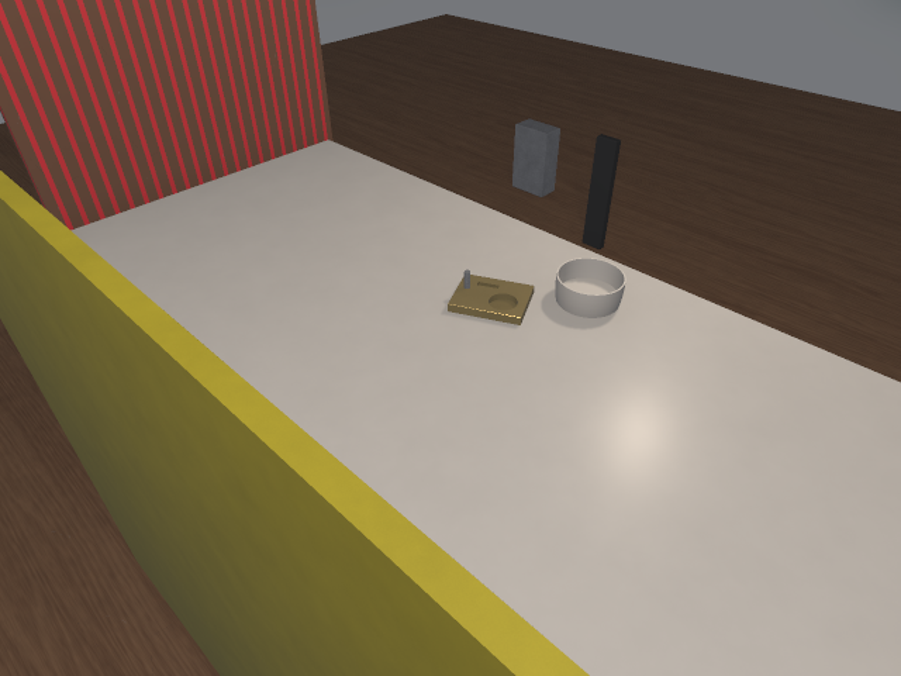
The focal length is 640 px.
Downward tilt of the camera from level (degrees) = 39
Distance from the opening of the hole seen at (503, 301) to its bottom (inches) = 0.4
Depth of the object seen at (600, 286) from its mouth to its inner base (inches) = 1.4
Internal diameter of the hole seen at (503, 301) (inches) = 1.8
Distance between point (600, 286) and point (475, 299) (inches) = 8.1
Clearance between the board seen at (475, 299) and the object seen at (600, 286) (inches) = 1.3
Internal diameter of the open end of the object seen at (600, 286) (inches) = 3.9
